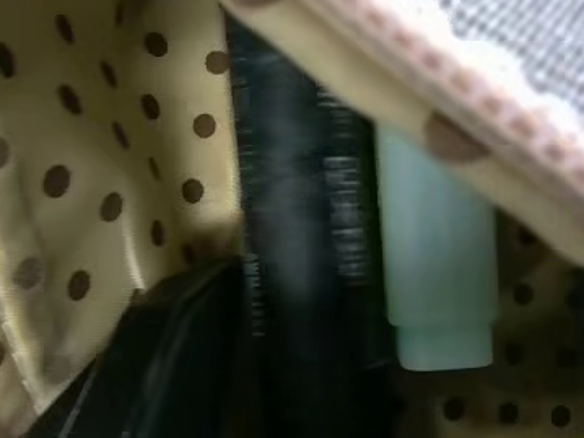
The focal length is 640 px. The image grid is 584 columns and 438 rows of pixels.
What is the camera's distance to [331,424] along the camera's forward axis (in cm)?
9.3

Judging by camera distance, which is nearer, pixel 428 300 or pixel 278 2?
pixel 278 2

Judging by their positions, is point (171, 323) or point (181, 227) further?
point (181, 227)

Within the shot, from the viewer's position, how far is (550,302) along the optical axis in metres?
0.10

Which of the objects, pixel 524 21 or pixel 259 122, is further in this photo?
pixel 259 122

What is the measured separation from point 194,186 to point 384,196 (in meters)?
0.03

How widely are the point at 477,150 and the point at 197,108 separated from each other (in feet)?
0.19

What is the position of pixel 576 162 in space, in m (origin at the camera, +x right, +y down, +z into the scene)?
(0.025, -0.005, 0.054)

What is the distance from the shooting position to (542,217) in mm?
61

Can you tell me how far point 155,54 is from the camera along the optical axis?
0.333 feet

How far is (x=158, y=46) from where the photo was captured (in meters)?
0.10

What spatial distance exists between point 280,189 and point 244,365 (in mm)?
27

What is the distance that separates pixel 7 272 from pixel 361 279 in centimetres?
4.6

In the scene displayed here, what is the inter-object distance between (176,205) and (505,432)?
67mm

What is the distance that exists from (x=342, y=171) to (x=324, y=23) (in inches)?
1.21

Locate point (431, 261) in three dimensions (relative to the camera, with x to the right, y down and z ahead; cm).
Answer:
(2.0, 0.6, 8.9)

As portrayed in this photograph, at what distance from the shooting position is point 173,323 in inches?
2.83

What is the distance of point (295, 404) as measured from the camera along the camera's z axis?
0.09 m

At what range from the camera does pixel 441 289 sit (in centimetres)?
8.9

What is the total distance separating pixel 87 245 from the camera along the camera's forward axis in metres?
0.08

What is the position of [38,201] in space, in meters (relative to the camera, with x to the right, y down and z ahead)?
(-0.029, -0.002, 0.076)
